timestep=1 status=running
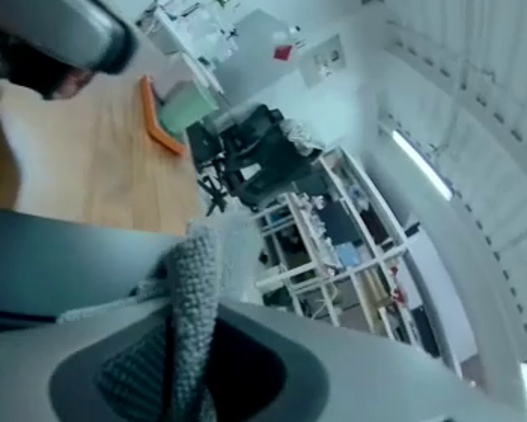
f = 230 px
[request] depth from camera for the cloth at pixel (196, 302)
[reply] about 8.5 cm
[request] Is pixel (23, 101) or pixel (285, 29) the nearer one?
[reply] pixel (23, 101)
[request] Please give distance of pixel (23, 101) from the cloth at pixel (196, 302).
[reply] about 21.8 cm
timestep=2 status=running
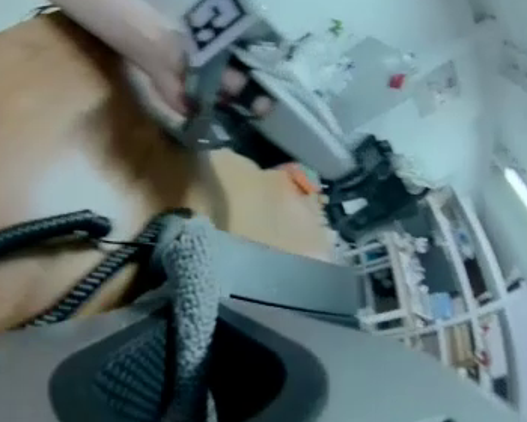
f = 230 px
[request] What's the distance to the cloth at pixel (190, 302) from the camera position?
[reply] about 8.5 cm
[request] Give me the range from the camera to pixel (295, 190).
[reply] about 43.7 cm
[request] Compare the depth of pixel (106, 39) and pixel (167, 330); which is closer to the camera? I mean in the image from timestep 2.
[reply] pixel (167, 330)
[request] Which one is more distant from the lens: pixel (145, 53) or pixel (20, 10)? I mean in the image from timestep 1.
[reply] pixel (145, 53)
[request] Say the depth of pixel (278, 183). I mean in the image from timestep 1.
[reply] about 157.3 cm
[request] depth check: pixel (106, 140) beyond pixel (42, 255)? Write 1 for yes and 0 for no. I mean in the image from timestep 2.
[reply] 1
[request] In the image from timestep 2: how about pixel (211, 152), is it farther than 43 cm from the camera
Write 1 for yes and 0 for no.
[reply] 0
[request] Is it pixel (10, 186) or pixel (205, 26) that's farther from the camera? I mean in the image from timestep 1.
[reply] pixel (205, 26)
